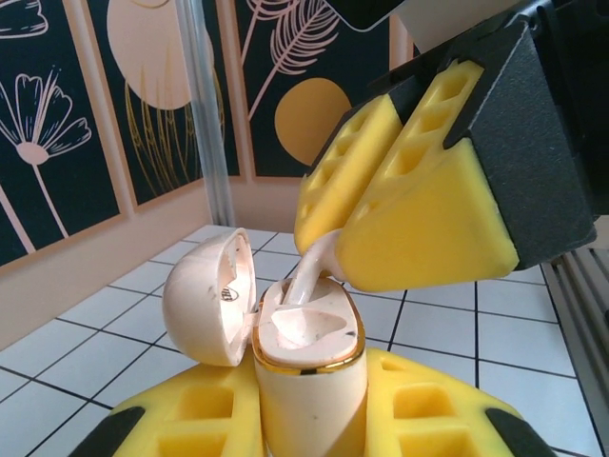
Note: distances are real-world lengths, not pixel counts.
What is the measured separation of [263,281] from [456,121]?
58.2cm

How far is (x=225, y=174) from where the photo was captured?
903 mm

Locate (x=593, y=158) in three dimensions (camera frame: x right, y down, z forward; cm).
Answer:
(8.3, -2.1, 10.7)

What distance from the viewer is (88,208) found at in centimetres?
62.2

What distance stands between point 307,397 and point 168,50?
2.759ft

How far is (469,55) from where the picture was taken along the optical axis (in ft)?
0.32

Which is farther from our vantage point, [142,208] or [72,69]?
[142,208]

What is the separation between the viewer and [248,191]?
35.71 inches

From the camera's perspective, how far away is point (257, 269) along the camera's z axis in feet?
2.24

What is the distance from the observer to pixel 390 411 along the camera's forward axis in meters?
0.06

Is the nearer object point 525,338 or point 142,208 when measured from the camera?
point 525,338

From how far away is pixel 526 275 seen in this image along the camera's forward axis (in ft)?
1.96

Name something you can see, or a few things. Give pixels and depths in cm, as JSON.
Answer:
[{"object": "open charging case", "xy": [309, 376], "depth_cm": 6.2}, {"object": "lid", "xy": [202, 298], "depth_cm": 6.3}]

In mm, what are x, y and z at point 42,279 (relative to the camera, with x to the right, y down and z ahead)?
(-391, 73, 559)

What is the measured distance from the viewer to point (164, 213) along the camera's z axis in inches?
30.91

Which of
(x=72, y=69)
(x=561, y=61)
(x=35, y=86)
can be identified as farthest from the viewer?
(x=72, y=69)

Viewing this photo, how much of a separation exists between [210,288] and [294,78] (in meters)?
0.77

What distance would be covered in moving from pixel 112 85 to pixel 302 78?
0.35 meters
